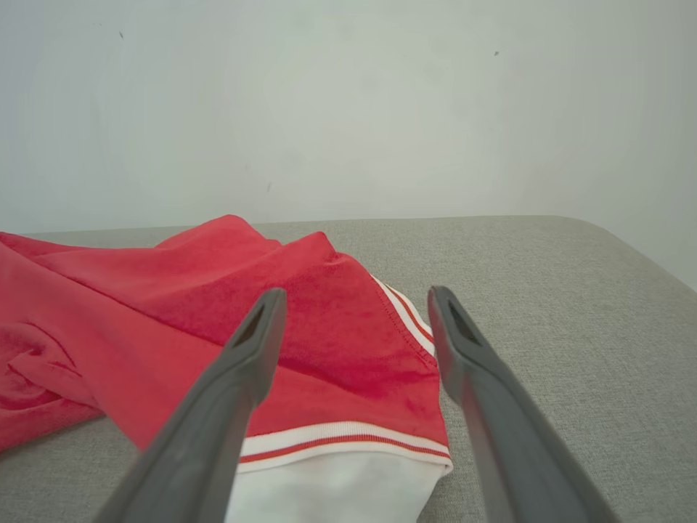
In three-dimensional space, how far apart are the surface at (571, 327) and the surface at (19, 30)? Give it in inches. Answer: 33.1 inches
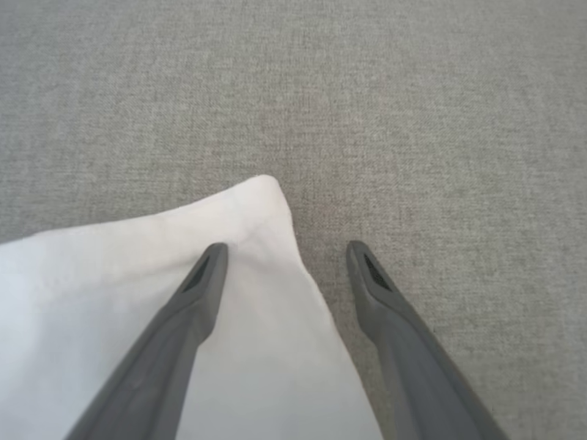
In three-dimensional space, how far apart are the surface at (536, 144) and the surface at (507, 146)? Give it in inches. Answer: 0.5 inches
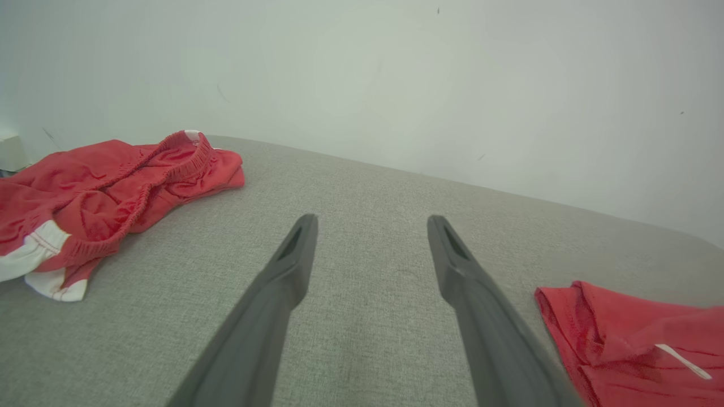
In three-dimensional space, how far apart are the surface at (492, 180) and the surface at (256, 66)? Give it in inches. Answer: 22.4 inches
